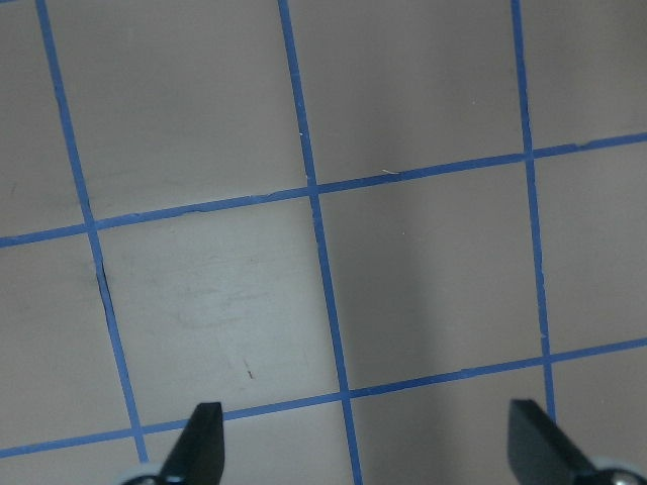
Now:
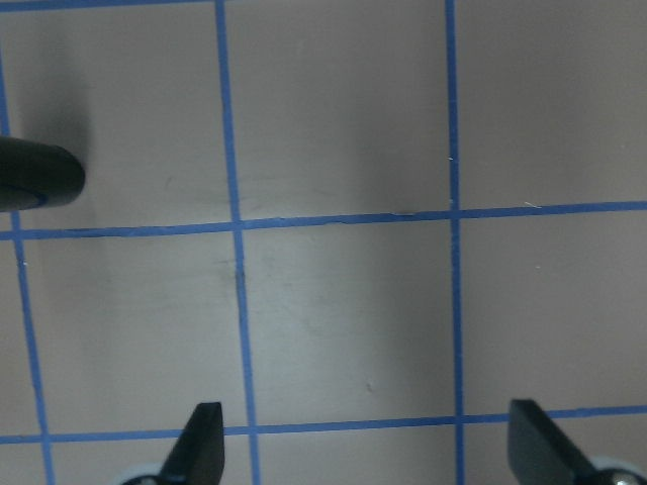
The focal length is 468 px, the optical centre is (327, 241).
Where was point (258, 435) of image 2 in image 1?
[144, 436]
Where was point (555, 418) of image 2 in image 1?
[443, 382]
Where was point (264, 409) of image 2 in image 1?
[146, 409]
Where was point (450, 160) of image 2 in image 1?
[301, 135]
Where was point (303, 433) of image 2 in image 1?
hidden
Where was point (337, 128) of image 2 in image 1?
[179, 116]
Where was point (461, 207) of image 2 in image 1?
[318, 182]
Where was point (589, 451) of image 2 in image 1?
[480, 410]
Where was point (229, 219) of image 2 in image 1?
[82, 221]
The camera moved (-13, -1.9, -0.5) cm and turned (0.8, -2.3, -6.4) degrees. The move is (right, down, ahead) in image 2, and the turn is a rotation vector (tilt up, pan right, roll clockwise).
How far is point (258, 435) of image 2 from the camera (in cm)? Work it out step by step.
In image 1: (144, 436)
Lens distortion: small
With the camera's turn undone = (144, 436) rotated by (-0.8, 2.3, 6.4) degrees = (144, 420)
Shift in x = 144 − 258 = -114 px
Pixels from centre = 144 − 327 = -183 px
Depth = (focal length × move right − pixels from centre × move ahead) / shift = (468 × (-13) − (-183) × (-0.5)) / (-114) = (-6084 − 91.5) / (-114) = -6175.5 / (-114) = 54.2 cm
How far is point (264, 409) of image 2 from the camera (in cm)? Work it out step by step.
In image 1: (146, 409)
Lens distortion: small
With the camera's turn undone = (146, 409) rotated by (-0.8, 2.3, 6.4) degrees = (149, 394)
Shift in x = 149 − 264 = -115 px
Pixels from centre = 149 − 327 = -178 px
Depth = (focal length × move right − pixels from centre × move ahead) / shift = (468 × (-13) − (-178) × (-0.5)) / (-115) = (-6084 − 89) / (-115) = -6173 / (-115) = 53.7 cm
